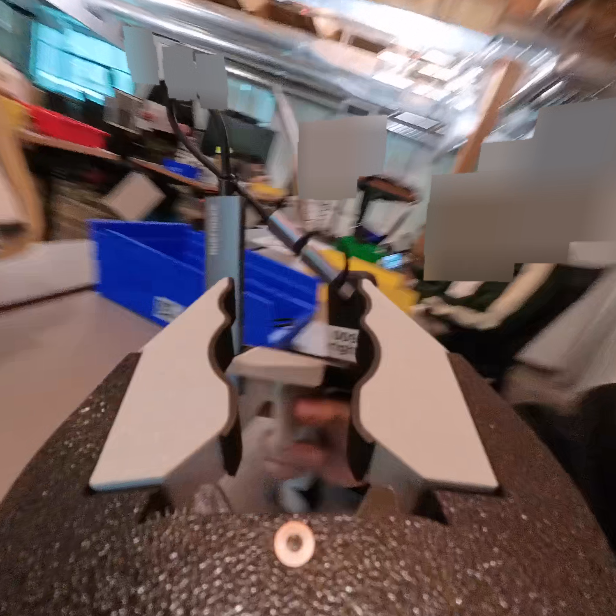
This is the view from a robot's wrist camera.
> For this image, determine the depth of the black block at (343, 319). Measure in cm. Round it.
30 centimetres
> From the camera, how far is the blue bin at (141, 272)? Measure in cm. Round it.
43 centimetres
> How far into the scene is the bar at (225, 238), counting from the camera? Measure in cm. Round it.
16 centimetres
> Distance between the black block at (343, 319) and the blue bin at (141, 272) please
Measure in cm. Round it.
29 centimetres
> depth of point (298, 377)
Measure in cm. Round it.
19 centimetres
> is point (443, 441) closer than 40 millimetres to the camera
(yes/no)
no
